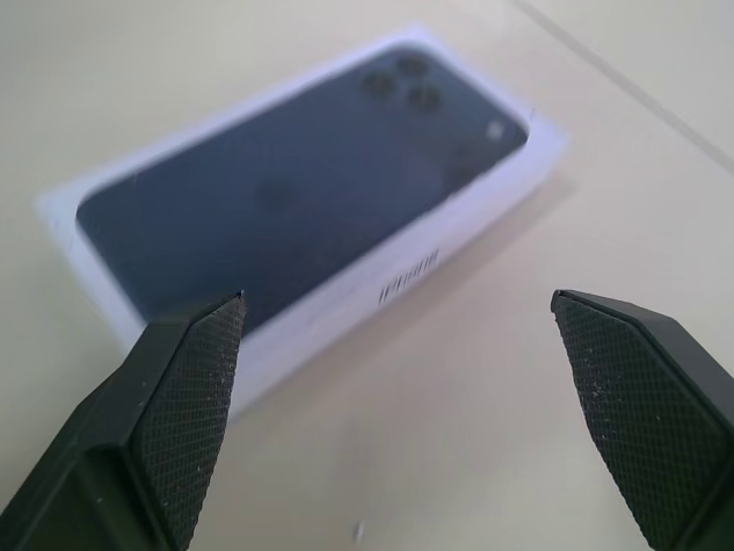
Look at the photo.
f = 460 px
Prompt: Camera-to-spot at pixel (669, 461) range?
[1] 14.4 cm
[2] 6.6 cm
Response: [2] 6.6 cm

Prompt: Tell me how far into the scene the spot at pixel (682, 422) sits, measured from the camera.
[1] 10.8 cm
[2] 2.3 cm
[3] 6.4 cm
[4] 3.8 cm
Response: [3] 6.4 cm

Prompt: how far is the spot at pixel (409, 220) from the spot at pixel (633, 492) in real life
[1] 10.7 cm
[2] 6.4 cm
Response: [1] 10.7 cm

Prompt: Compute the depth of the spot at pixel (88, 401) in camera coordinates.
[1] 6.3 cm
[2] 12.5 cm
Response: [1] 6.3 cm

